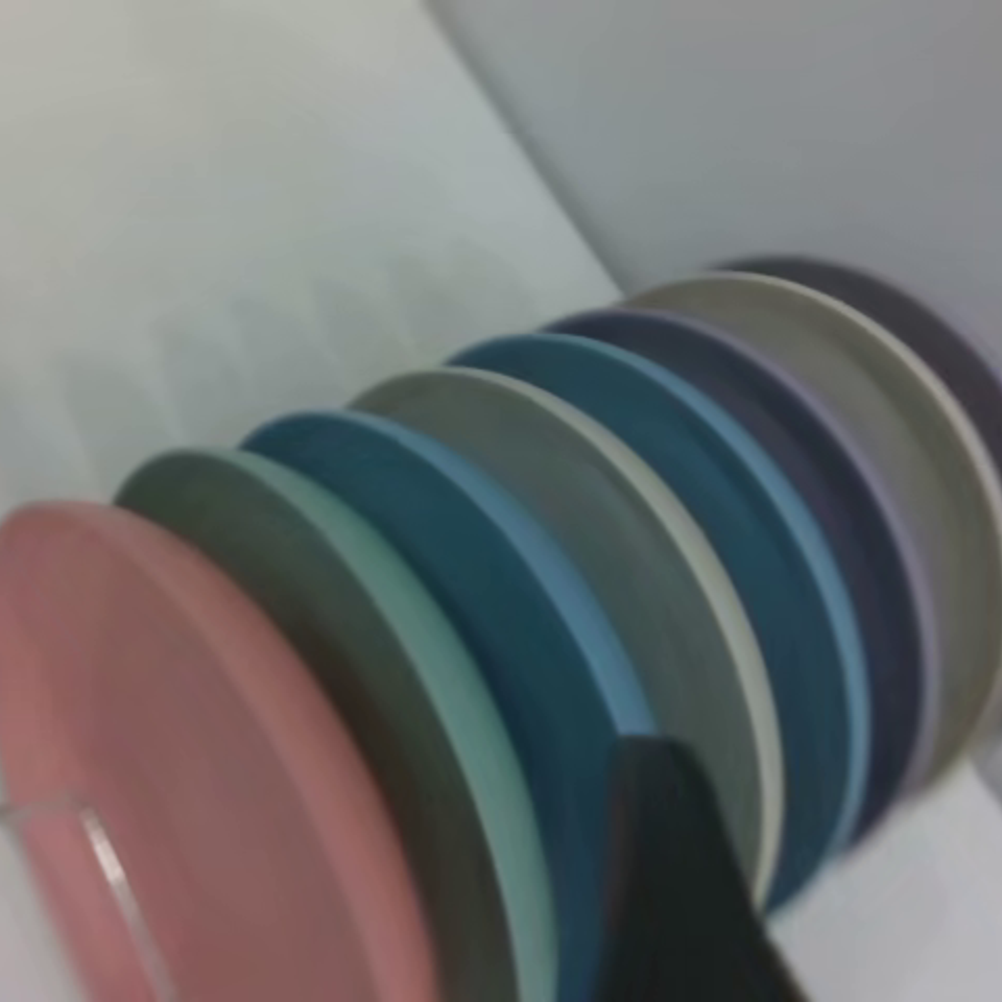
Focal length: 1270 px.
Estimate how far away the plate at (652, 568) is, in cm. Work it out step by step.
Real size ~ 12.9 cm
Opposite edges: (446, 369), (781, 775)
Size in pixels = sqrt((781 - 446)**2 + (775 - 369)**2) = 526 px
Distance from the camera = focal length * real size / size in pixels = 1270 * 12.9 / 526 = 31.1 cm
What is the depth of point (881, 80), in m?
0.448
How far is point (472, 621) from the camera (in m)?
0.274
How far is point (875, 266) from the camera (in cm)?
48.1
